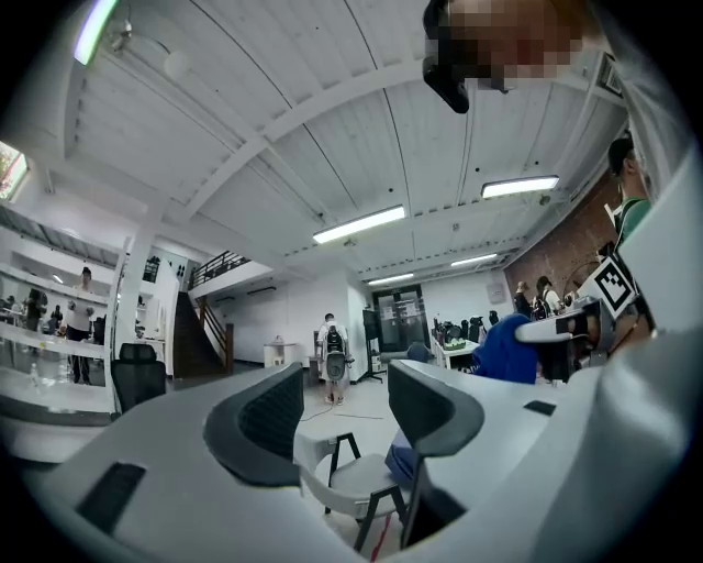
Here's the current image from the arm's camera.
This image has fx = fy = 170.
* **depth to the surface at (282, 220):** 7.8 ft
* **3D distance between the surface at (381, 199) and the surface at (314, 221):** 3.5 ft
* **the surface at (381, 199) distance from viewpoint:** 7.1 ft
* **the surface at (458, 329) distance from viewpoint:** 7.5 ft
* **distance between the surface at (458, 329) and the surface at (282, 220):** 10.5 ft
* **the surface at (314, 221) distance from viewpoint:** 8.2 ft
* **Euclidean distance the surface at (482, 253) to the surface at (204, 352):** 26.6 ft
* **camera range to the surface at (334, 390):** 8.5 ft
